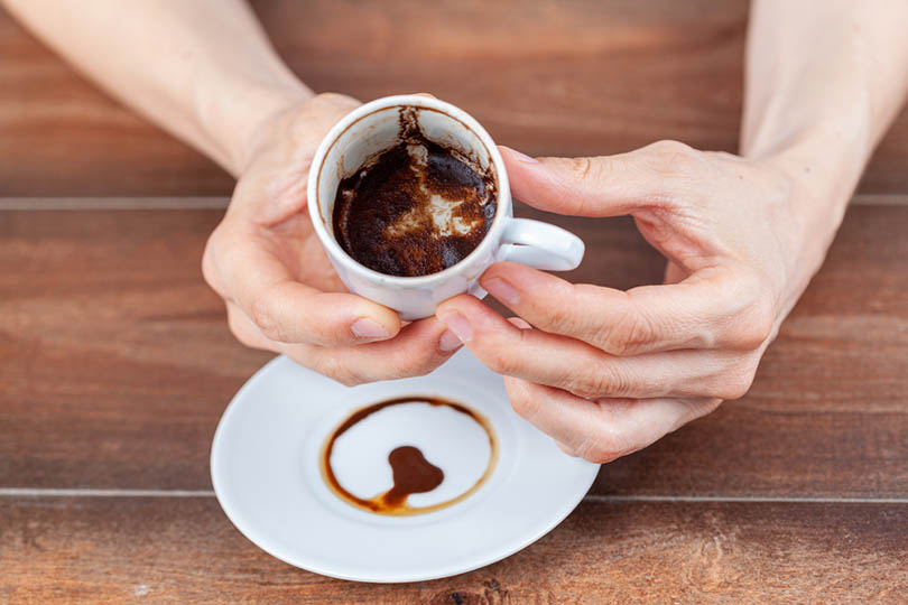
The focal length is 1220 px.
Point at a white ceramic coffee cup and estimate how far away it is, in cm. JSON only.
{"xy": [452, 136], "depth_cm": 34.6}
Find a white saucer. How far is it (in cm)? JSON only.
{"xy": [369, 539], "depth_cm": 35.6}
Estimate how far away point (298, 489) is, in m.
0.372
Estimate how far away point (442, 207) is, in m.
0.357
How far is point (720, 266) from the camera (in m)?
0.348
